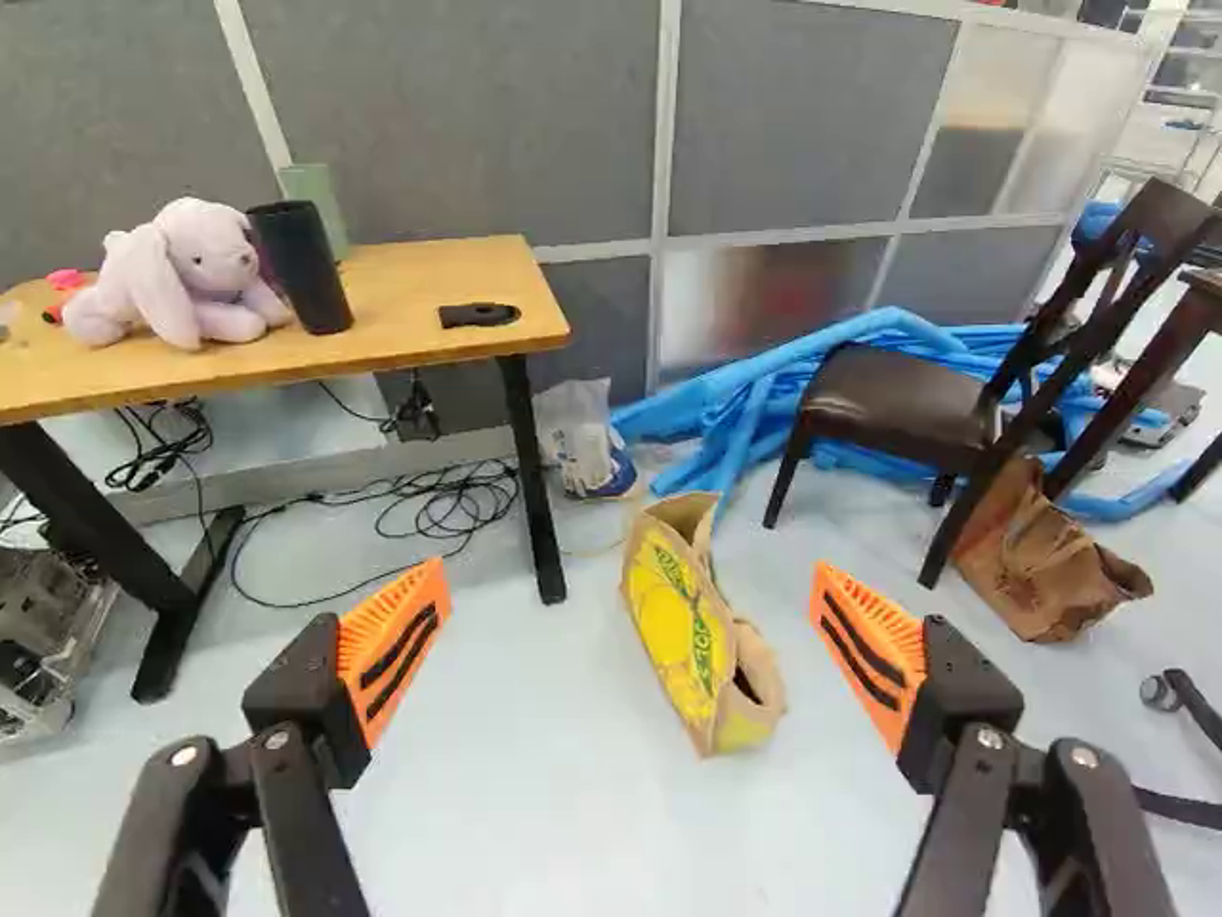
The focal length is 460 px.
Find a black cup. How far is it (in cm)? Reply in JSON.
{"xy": [291, 237], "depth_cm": 60.1}
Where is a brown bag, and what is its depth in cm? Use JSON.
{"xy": [1024, 554], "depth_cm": 108.6}
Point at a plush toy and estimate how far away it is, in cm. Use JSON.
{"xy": [180, 276], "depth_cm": 60.5}
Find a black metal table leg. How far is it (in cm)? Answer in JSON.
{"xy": [548, 574], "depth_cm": 118.4}
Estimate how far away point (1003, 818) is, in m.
0.089
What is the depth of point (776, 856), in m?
0.786
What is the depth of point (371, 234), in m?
1.067
